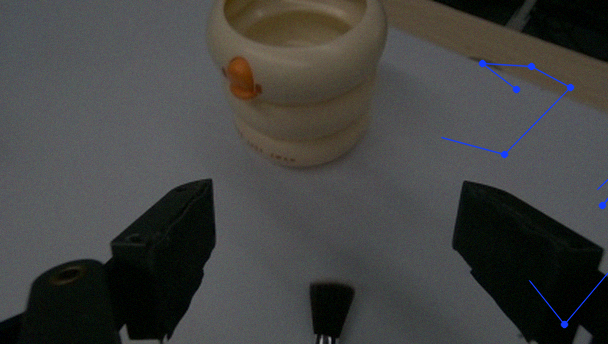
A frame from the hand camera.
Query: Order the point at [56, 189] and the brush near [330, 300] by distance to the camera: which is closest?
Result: The brush near [330, 300]
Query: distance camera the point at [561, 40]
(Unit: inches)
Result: 49.3 inches
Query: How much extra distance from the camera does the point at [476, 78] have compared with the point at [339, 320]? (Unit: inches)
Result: 3.9 inches
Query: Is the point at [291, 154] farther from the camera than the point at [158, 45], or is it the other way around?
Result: The point at [158, 45]
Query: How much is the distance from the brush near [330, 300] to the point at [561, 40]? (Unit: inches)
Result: 63.4 inches
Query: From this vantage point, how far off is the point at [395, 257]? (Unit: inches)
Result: 7.5 inches
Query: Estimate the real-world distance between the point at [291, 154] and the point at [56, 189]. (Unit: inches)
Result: 7.0 inches
